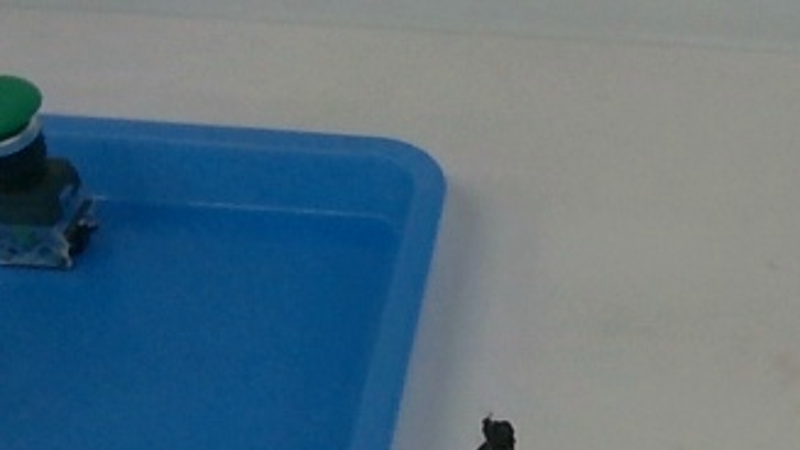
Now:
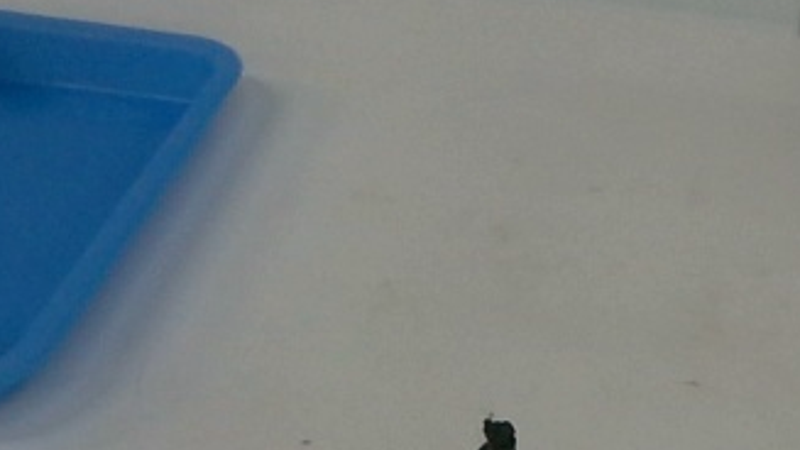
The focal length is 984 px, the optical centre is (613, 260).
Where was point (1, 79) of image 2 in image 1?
[150, 202]
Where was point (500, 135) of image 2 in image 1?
[739, 228]
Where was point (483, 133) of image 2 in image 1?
[719, 226]
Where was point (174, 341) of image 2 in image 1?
out of view
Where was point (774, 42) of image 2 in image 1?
out of view
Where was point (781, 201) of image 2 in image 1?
out of view
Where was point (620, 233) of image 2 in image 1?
out of view
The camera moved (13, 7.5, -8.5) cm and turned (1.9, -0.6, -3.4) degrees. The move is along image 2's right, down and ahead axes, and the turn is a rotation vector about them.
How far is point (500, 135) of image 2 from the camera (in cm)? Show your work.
Same point in image 1: (739, 228)
Lens distortion: small
With the camera's turn undone = (739, 228) rotated by (-1.9, 0.6, 3.4) degrees = (750, 268)
Shift in x = 750 - 500 = 250 px
Pixels from centre = 750 - 613 = 137 px
Depth = (focal length * move right - pixels from centre * move ahead) / shift = (984 * 13 - 137 * (-8.5)) / 250 = (12792 - (-1164.5)) / 250 = 13956.5 / 250 = 55.8 cm
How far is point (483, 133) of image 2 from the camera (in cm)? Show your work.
Same point in image 1: (719, 226)
Lens distortion: small
With the camera's turn undone = (719, 226) rotated by (-1.9, 0.6, 3.4) degrees = (730, 265)
Shift in x = 730 - 483 = 247 px
Pixels from centre = 730 - 613 = 117 px
Depth = (focal length * move right - pixels from centre * move ahead) / shift = (984 * 13 - 117 * (-8.5)) / 247 = (12792 - (-994.5)) / 247 = 13786.5 / 247 = 55.8 cm
